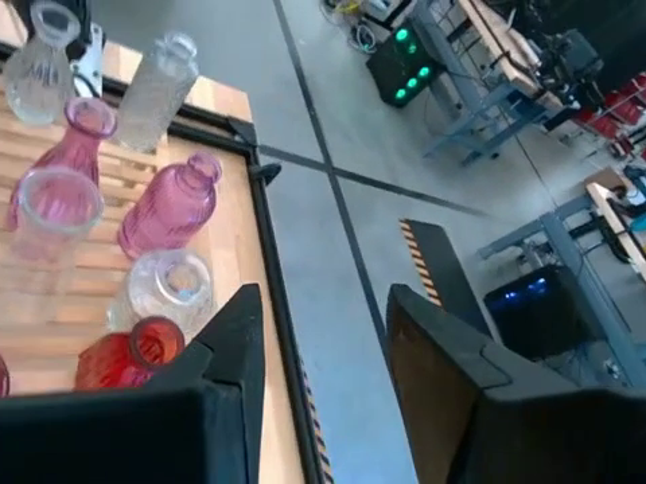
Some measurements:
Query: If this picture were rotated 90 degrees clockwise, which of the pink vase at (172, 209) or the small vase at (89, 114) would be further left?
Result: the pink vase
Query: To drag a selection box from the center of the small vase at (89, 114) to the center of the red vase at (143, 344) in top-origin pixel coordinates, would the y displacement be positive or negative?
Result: positive
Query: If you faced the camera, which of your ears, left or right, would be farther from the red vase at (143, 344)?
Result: left
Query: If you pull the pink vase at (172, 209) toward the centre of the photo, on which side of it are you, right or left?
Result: right
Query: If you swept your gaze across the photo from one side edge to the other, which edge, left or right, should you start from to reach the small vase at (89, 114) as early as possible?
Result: left
